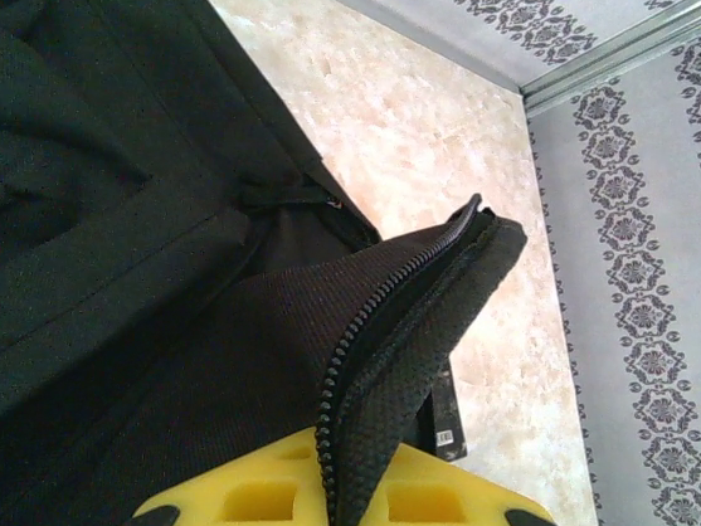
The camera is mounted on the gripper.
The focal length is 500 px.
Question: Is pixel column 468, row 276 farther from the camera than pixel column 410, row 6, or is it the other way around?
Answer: Pixel column 410, row 6 lies farther out.

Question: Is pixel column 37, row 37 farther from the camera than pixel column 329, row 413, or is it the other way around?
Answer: Pixel column 37, row 37 lies farther out.

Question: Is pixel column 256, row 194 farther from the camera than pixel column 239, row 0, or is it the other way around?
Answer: Pixel column 239, row 0 lies farther out.

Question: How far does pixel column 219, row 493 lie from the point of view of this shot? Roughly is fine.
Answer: 7 centimeters.

